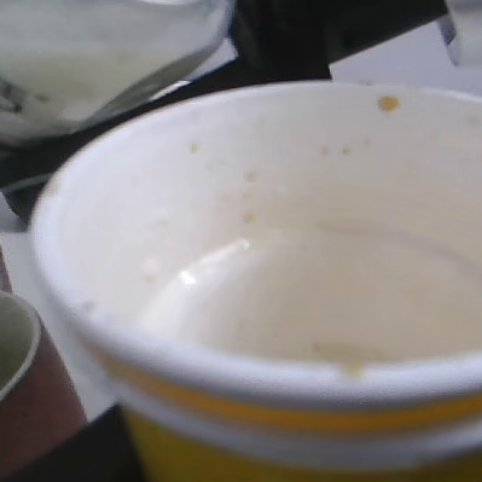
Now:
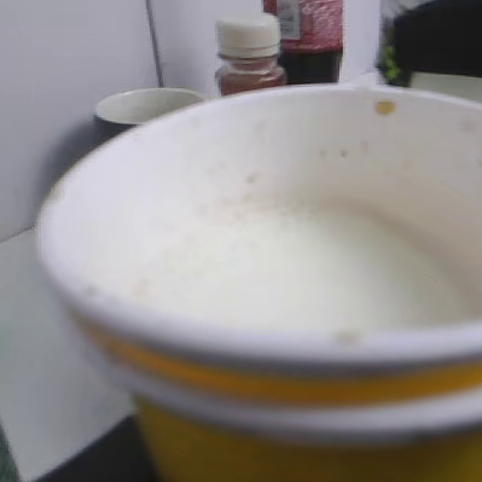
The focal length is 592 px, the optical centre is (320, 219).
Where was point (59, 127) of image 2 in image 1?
out of view
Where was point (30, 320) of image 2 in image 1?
out of view
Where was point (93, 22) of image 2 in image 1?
out of view
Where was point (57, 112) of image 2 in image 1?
out of view
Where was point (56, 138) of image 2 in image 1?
out of view
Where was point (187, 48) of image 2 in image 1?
out of view
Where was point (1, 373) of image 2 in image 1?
out of view
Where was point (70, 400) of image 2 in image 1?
out of view
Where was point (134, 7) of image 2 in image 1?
out of view
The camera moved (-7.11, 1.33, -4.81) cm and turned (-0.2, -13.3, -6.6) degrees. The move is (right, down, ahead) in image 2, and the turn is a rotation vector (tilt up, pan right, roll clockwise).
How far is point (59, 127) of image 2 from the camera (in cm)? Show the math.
Match in image 1: out of view, so can't triangulate
Depth by eye ~ 45.0 cm
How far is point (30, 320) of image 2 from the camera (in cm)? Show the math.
Match in image 1: out of view, so can't triangulate
Depth by eye ~ 33.9 cm
